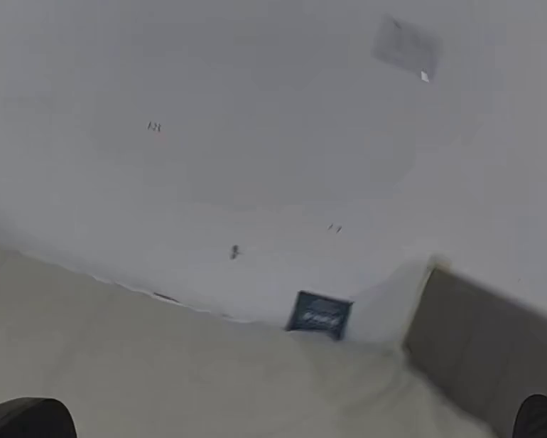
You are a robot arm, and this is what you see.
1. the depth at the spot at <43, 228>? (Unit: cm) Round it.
approx. 90 cm
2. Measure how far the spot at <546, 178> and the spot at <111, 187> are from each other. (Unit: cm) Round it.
approx. 113 cm
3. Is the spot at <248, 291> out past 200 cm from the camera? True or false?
false
